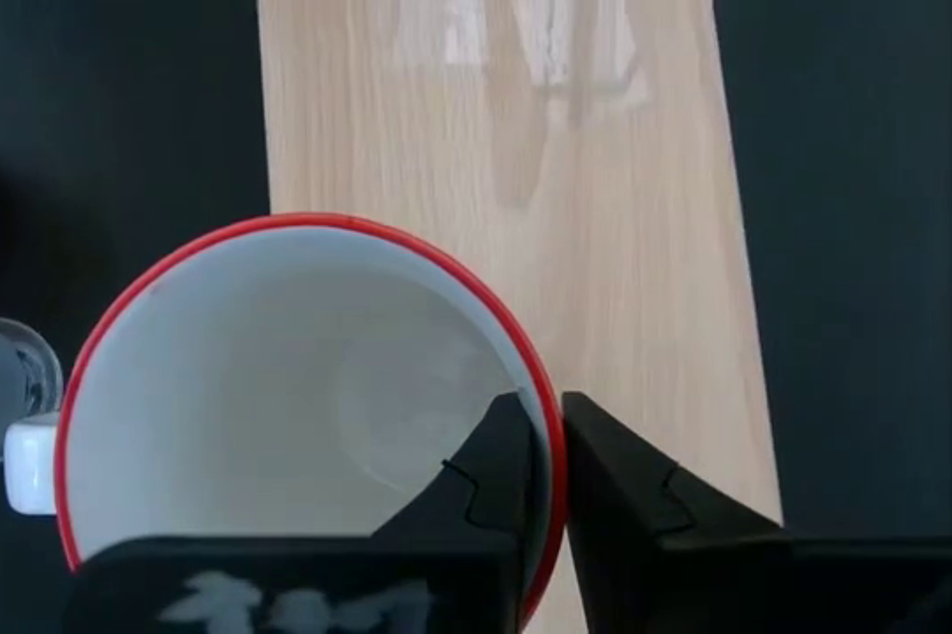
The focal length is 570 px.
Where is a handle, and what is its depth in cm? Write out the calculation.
Pixel: (25, 467)
Endpoints: (29, 515), (31, 418)
Size in the image = √((31 − 29)² + (515 − 418)²) = 97 px
Actual size ≈ 1.9 cm
Depth = focal length × actual size ÷ size in the image = 570 × 1.9 ÷ 97 = 11.2 cm
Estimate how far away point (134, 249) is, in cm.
27.1
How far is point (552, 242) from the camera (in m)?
0.25
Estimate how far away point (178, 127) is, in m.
0.28
